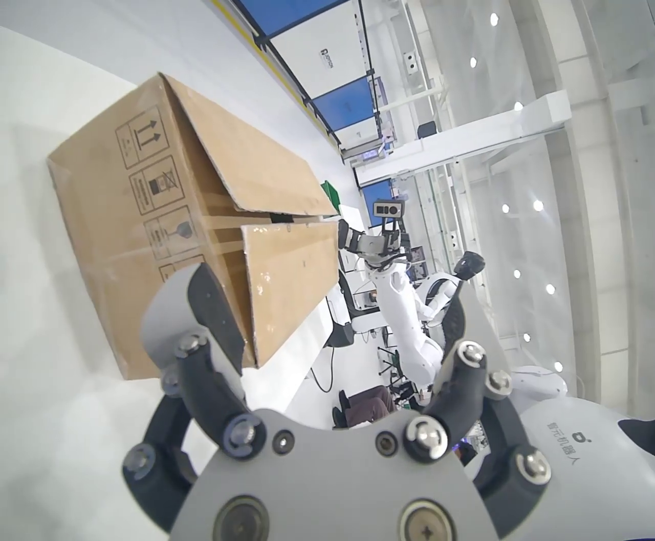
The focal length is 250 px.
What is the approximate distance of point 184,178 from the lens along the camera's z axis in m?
0.181

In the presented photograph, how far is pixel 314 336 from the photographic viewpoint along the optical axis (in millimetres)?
734

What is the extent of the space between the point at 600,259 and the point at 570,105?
2422 mm

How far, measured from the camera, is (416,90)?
499.3 centimetres

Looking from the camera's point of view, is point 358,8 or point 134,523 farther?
point 358,8

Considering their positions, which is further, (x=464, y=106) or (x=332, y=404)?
(x=464, y=106)

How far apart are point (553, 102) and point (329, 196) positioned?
13.302 feet

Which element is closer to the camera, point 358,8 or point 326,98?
point 358,8

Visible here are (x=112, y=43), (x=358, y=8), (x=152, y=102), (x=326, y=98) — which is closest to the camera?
(x=152, y=102)

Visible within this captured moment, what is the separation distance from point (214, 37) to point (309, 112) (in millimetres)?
2317

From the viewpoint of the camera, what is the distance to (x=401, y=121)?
17.667 feet

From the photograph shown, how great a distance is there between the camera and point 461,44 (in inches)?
181.74

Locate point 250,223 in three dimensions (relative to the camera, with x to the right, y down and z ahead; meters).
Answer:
(-0.084, -0.048, 0.245)

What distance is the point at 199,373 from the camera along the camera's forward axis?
0.069m

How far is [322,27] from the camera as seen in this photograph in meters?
2.441

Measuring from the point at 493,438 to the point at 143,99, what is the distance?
0.285 meters

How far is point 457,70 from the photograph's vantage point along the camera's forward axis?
480.8cm

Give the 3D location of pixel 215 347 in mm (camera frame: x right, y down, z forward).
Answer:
(-40, 26, 81)

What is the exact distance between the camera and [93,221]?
210 millimetres

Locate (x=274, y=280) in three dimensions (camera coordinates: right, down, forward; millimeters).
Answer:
(-57, 10, 233)

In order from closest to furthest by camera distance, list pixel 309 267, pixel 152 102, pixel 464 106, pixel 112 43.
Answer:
pixel 152 102 < pixel 309 267 < pixel 112 43 < pixel 464 106

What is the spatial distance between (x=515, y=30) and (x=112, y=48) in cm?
554.4

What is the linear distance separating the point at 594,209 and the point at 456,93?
346.2 cm
